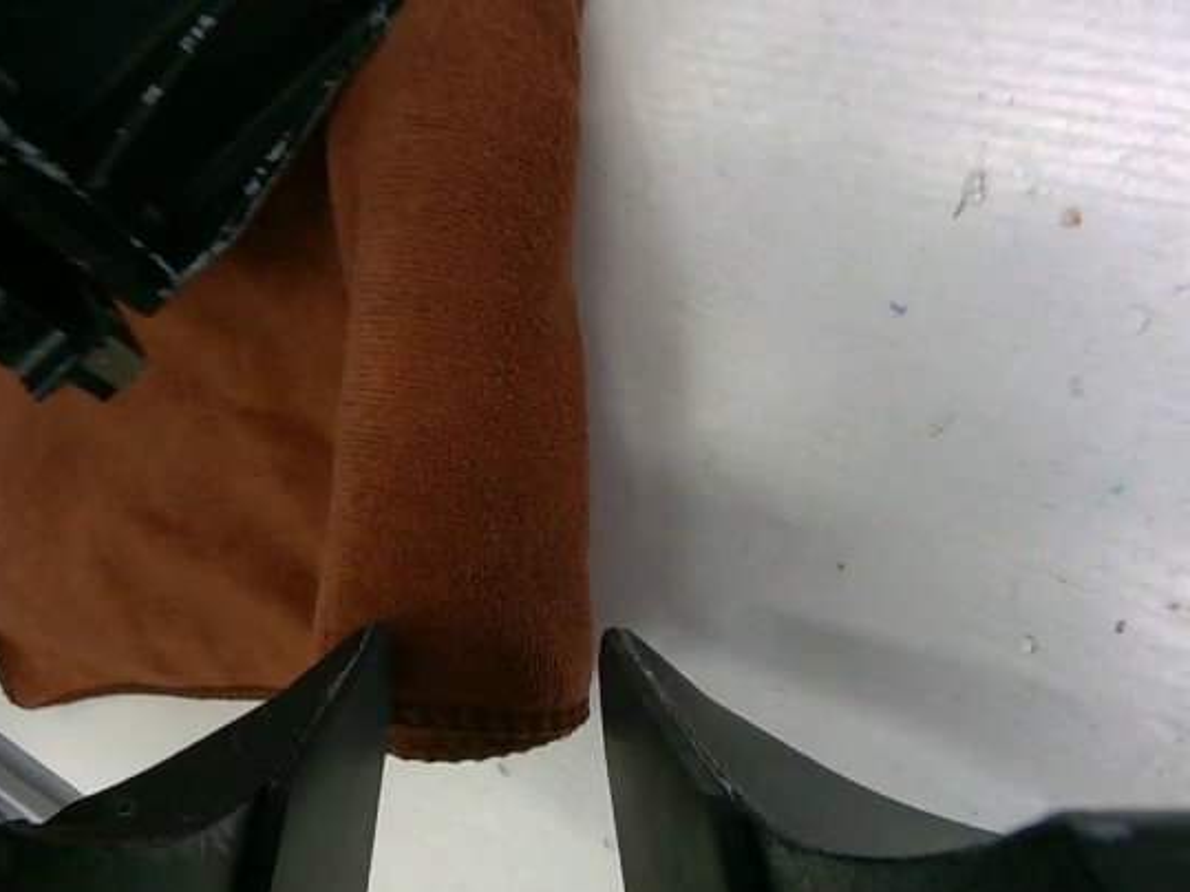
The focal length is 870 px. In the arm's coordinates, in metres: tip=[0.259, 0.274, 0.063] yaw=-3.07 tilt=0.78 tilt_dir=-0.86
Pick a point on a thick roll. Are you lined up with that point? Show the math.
Thick roll: pixel (453, 442)
Going straight down, the gripper lands at: (493, 648)
Gap right in the image ~ -0.008 m
Gap up in the image ~ 0.035 m
Image right, in the arm's axes = (cos(yaw), sin(yaw)) = (cos(-3.07), sin(-3.07)) = (-0.997, -0.072)
Image up, in the arm's axes = (-sin(yaw), cos(yaw)) = (0.072, -0.997)
Move = gap right * image right + gap up * image up = -0.008 * (-0.997, -0.072) + 0.035 * (0.072, -0.997) = (0.010, -0.034) m
Target = tip + move = (0.259, 0.274) + (0.010, -0.034) = (0.269, 0.240) m
Distance to move = sqrt(0.010**2 + (-0.034)**2) = 0.035 m
Lined up (within 0.02 m)? 0.035 >= 0.02, so no
